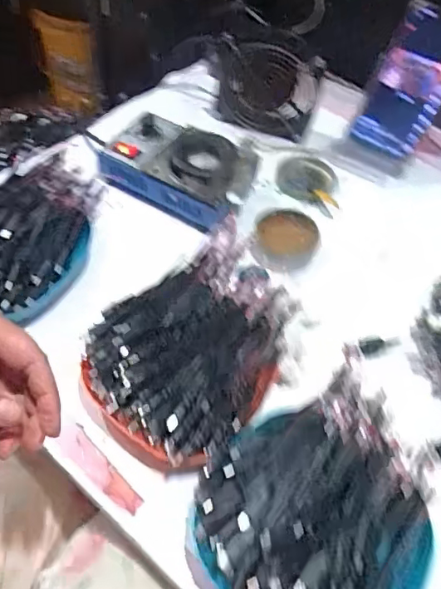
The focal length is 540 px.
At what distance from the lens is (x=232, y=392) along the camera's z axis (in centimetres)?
42.2

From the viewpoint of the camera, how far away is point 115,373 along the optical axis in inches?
15.78

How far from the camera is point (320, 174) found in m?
0.609

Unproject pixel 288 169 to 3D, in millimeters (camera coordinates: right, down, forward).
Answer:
(77, -146, 614)

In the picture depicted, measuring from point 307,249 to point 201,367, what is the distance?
0.180 m

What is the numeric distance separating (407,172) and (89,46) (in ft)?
2.853

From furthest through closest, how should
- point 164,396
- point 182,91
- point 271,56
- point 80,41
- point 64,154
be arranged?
1. point 80,41
2. point 182,91
3. point 271,56
4. point 64,154
5. point 164,396

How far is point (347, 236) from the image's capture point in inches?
22.20

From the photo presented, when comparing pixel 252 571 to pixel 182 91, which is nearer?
pixel 252 571

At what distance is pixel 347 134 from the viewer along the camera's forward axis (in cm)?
63.8

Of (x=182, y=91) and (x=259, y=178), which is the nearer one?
(x=259, y=178)

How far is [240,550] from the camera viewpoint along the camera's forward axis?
13.99 inches

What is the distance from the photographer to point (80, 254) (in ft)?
1.585

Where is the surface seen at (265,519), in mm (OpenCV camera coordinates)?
(27, 139, 364)

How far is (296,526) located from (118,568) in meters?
0.142

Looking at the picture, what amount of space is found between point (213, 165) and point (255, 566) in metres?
0.340

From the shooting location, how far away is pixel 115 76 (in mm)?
1253

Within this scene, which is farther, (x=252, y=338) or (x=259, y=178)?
(x=259, y=178)

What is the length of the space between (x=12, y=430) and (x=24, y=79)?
4.202 feet

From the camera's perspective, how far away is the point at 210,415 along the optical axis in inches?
16.03

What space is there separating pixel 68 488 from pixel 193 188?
0.999 feet

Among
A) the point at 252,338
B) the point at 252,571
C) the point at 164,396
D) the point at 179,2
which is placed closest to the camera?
the point at 252,571

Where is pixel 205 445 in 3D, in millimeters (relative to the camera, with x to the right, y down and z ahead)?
(-12, 105, 401)
